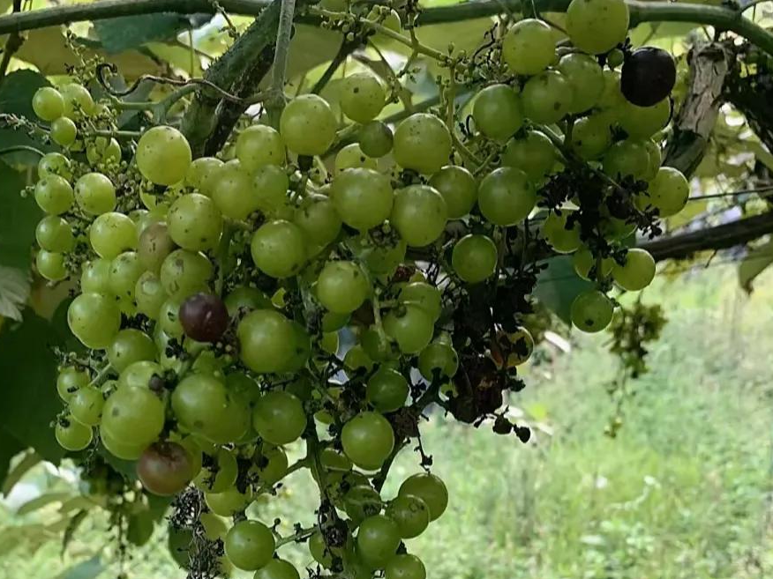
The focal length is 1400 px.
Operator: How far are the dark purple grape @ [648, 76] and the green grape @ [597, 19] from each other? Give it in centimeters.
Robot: 2
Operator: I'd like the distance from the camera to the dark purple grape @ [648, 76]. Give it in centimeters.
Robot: 37
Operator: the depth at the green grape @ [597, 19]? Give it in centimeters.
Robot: 36
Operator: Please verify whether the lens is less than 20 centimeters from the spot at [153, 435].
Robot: no
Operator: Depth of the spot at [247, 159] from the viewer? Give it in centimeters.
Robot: 34
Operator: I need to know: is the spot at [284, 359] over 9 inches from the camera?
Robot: yes
